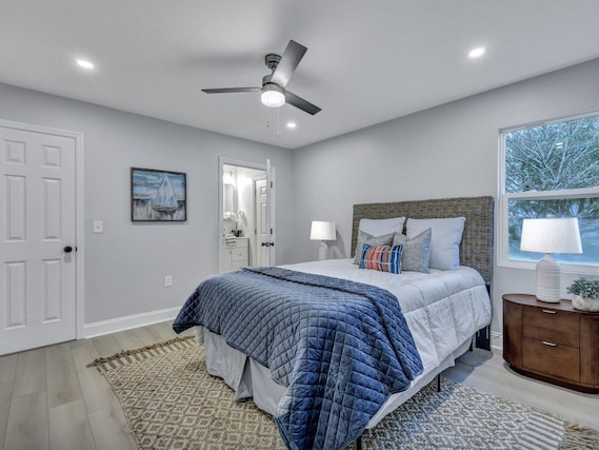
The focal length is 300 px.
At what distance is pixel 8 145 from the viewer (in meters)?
2.92

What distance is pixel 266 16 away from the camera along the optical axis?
1.91 meters

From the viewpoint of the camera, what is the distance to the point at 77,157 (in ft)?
10.7

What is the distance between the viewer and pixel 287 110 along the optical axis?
344 cm

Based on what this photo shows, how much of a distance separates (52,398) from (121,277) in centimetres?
154

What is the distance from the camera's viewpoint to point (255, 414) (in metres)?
1.91

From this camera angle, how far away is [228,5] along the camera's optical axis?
1.83 m

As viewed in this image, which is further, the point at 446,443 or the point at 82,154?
the point at 82,154

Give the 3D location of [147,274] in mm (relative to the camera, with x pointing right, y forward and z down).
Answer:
(-1809, 3725, 594)

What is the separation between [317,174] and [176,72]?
8.38 feet

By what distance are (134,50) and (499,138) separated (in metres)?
3.23

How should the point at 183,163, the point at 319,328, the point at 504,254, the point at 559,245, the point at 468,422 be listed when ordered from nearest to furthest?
1. the point at 319,328
2. the point at 468,422
3. the point at 559,245
4. the point at 504,254
5. the point at 183,163

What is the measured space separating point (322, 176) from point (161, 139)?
224 centimetres

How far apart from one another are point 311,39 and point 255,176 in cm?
343

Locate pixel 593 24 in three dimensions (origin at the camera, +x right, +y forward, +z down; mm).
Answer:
(1915, 1904, -1303)

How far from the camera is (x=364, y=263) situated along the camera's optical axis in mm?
2937

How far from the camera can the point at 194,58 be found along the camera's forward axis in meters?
2.41

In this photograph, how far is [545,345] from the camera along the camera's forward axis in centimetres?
219

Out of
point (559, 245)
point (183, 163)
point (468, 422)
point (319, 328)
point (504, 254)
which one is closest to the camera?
point (319, 328)

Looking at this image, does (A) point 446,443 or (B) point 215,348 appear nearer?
(A) point 446,443

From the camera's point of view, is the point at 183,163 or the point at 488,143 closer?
the point at 488,143

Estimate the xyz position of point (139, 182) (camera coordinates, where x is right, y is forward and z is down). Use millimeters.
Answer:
(-1866, 3643, -493)

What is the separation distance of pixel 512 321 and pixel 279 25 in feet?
9.20
